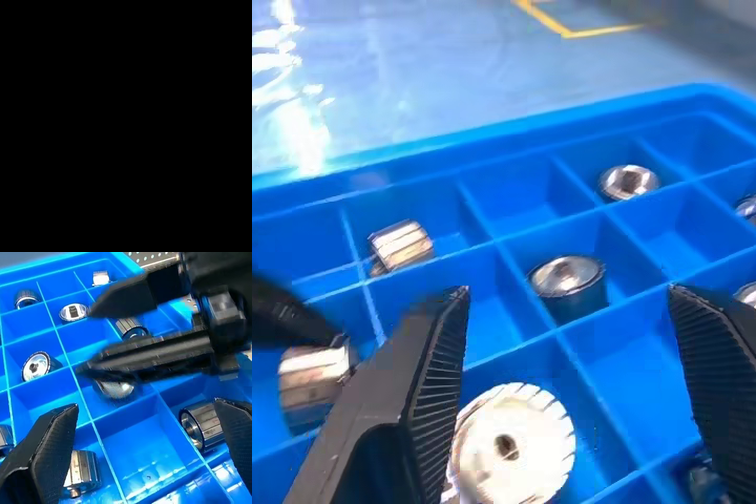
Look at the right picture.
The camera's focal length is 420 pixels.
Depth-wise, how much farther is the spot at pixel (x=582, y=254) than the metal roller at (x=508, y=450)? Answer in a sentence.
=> The spot at pixel (x=582, y=254) is more remote from the camera than the metal roller at (x=508, y=450) by 2.2 inches.
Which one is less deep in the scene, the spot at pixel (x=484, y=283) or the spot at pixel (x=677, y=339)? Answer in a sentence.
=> Out of the spot at pixel (x=484, y=283) and the spot at pixel (x=677, y=339), closest to the camera is the spot at pixel (x=677, y=339).
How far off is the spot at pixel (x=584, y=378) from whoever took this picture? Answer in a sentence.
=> The distance between the lens and the spot at pixel (x=584, y=378) is 5.6 inches.
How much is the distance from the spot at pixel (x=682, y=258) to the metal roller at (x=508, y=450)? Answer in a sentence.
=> The 3D distance between the spot at pixel (x=682, y=258) and the metal roller at (x=508, y=450) comes to 5.4 inches.
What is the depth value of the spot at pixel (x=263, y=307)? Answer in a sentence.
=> Looking through the camera, the spot at pixel (x=263, y=307) is about 4.1 inches away.
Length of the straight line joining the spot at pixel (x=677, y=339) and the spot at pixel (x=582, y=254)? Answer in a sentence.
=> The actual distance between the spot at pixel (x=677, y=339) and the spot at pixel (x=582, y=254) is close to 3.9 inches.
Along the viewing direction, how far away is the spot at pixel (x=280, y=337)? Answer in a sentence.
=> Relative to the camera, the spot at pixel (x=280, y=337) sits at a depth of 4.3 inches.
